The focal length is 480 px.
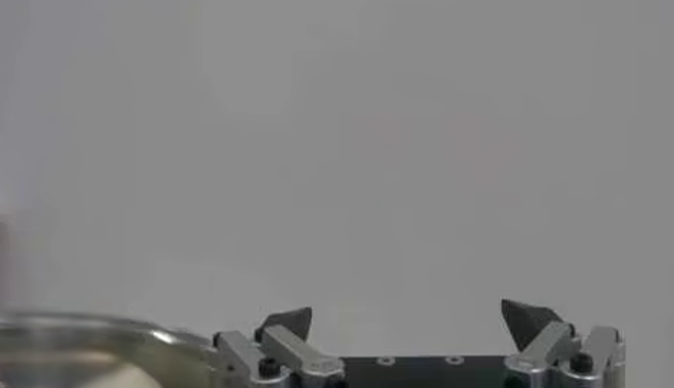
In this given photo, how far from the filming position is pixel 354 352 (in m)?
0.606

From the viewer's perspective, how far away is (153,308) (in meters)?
0.741

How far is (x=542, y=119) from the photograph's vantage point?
20.57 inches

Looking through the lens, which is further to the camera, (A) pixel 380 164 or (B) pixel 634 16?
(A) pixel 380 164

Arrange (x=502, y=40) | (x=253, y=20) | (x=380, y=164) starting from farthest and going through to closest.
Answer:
(x=253, y=20) > (x=380, y=164) > (x=502, y=40)

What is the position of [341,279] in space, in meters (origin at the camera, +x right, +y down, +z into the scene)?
(0.007, 0.114, 0.631)

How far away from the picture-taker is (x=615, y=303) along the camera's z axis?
47.3 cm

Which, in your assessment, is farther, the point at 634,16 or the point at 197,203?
the point at 197,203

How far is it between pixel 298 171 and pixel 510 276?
0.321 m

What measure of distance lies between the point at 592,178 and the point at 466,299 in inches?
7.75

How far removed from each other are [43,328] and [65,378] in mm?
46

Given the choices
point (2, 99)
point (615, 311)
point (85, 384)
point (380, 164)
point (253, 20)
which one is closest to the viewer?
point (85, 384)

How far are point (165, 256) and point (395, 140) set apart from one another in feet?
1.302

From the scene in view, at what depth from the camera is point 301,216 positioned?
0.668 metres

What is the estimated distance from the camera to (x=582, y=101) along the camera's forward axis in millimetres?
505

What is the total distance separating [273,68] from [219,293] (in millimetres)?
335

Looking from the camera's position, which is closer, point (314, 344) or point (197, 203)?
point (314, 344)

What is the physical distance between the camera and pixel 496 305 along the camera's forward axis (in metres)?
0.525

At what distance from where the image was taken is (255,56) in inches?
28.30

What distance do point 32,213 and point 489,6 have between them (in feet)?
2.667

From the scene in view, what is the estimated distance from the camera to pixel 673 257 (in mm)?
455

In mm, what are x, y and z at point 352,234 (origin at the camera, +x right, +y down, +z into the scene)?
(22, 55, 632)

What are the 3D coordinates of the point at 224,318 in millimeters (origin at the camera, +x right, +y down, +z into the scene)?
(-158, 178, 691)
